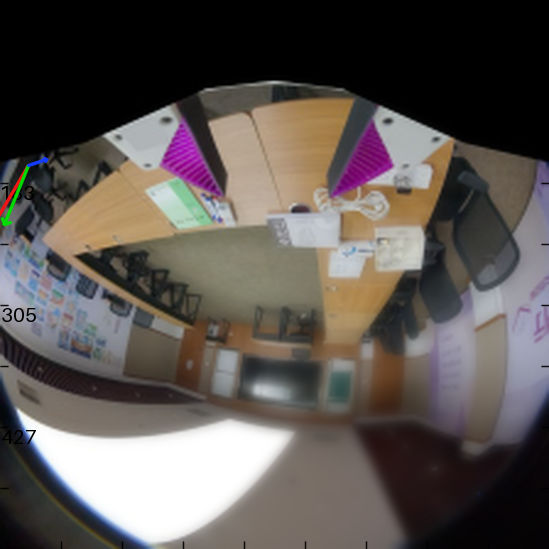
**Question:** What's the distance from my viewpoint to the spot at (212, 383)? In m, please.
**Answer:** 5.7 m

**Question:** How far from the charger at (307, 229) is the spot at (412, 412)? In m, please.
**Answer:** 5.8 m

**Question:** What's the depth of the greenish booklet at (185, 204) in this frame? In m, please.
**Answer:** 0.8 m

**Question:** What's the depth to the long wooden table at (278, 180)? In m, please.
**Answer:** 0.7 m

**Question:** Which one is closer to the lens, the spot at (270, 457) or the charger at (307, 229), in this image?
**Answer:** The charger at (307, 229)

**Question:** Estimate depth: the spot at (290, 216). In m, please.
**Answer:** 0.8 m

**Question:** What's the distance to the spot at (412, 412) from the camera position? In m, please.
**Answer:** 3.7 m

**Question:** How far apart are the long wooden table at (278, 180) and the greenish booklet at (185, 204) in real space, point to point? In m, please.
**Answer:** 0.4 m

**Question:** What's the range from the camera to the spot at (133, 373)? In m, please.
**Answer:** 4.6 m

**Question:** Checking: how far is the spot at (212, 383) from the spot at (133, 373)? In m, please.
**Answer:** 2.4 m

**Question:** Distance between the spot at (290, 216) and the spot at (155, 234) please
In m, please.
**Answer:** 0.8 m

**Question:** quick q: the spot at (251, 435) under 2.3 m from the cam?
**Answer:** No

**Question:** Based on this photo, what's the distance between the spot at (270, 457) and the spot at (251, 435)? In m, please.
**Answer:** 1.1 m

